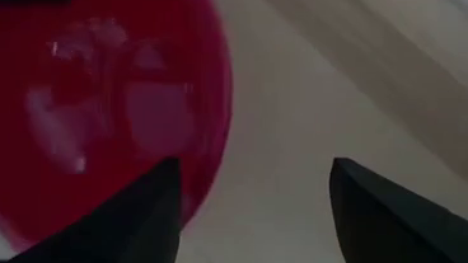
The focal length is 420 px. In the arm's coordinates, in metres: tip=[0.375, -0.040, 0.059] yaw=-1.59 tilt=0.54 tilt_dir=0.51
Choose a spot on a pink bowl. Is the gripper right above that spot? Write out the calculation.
Pink bowl: at (93, 71)
Where the gripper would land: (288, 159)
Error right in the picture ≈ -0.068 m
Error up in the picture ≈ 0.034 m
Picture right, in the arm's axes = (cos(yaw), sin(yaw)) = (cos(-1.59), sin(-1.59)) = (-0.019, -1.000)
Picture up, in the arm's axes = (-sin(yaw), cos(yaw)) = (1.000, -0.019)
Move = error right × picture right + error up × picture up = -0.068 × (-0.019, -1.000) + 0.034 × (1.000, -0.019) = (0.035, 0.067) m
New position = tip + move = (0.375, -0.040) + (0.035, 0.067) = (0.410, 0.027) m
Length of the move = √(0.035² + 0.067²) = 0.076 m
Lined up (within 0.02 m)? 0.076 ≥ 0.02, so no
